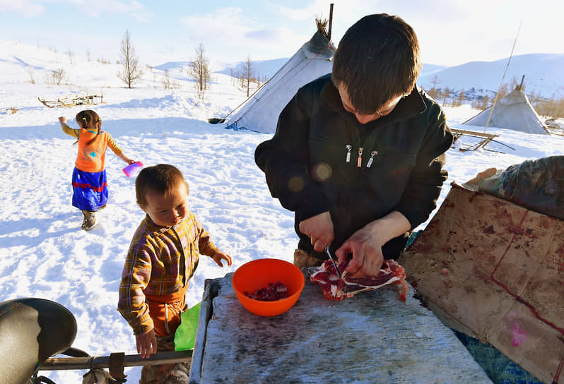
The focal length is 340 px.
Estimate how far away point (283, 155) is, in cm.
113.8
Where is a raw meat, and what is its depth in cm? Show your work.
Position in the image: (357, 283)
Opposite edges: (310, 281), (405, 278)
Span in pixels = sqrt((405 - 310)**2 + (281 - 278)**2) = 95 px
True span ~ 29.4 cm
Distance = focal length * true span / span in pixels = 340 * 29.4 / 95 = 105.2 cm
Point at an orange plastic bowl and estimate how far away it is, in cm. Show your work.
Position in the image: (262, 279)
Opposite edges: (233, 285), (304, 282)
Span in pixels = sqrt((304 - 233)**2 + (285 - 282)**2) = 71 px
True span ~ 22.3 cm
Distance = focal length * true span / span in pixels = 340 * 22.3 / 71 = 106.8 cm
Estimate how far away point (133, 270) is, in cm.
117.8
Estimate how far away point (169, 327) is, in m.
1.35
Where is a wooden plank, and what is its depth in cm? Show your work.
Position in the image: (105, 361)
Opposite edges: (39, 366), (190, 356)
Span in pixels = sqrt((190 - 39)**2 + (366 - 356)**2) = 151 px
True span ~ 49.3 cm
Distance = focal length * true span / span in pixels = 340 * 49.3 / 151 = 111.0 cm
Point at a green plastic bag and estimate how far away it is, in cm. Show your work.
Position in the image: (187, 329)
Opposite edges: (180, 350), (200, 301)
Span in pixels = sqrt((200 - 180)**2 + (350 - 301)**2) = 53 px
True span ~ 18.2 cm
Distance = focal length * true span / span in pixels = 340 * 18.2 / 53 = 116.8 cm
